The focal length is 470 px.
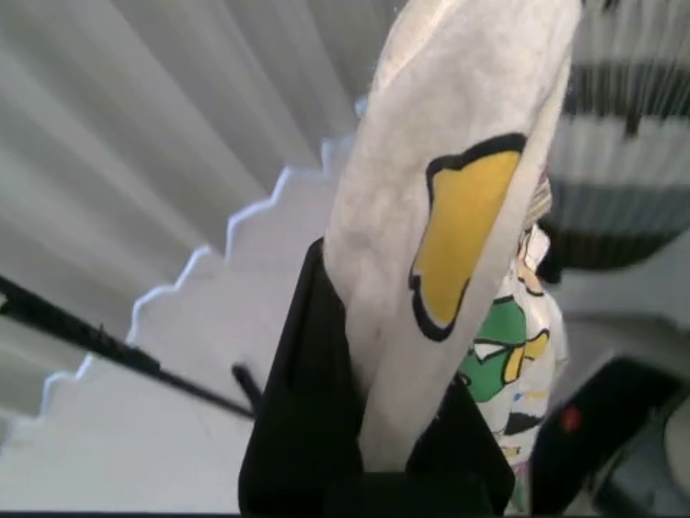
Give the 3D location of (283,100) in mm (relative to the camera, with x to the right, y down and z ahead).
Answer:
(-174, -447, 1303)

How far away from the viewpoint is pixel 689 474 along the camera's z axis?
332mm

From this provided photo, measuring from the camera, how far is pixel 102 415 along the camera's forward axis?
131.1cm

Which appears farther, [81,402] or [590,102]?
[81,402]

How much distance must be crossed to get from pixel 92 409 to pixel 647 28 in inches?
64.14

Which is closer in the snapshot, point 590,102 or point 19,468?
point 590,102

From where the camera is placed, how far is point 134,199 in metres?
1.25

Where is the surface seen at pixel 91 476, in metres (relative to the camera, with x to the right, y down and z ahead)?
(-0.703, 0.606, 1.221)

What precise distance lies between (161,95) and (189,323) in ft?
2.17

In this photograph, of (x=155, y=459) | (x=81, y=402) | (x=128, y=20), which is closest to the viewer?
(x=128, y=20)

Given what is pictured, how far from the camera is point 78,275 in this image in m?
1.28

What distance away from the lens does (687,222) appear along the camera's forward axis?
896mm

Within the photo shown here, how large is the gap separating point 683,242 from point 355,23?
0.98 metres

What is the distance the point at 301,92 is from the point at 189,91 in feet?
1.12

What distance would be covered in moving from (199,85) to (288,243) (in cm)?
51.5

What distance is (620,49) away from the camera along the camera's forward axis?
0.93 meters

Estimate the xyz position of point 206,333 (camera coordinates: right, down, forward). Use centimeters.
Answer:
(-41.2, 22.1, 134.9)

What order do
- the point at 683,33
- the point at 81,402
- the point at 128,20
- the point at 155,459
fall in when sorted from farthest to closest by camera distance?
1. the point at 81,402
2. the point at 155,459
3. the point at 128,20
4. the point at 683,33

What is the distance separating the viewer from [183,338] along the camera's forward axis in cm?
136.7

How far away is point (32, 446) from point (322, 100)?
1382 mm

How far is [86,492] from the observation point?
120.0 centimetres

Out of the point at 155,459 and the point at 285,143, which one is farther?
the point at 285,143

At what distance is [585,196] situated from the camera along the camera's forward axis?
2.815 feet
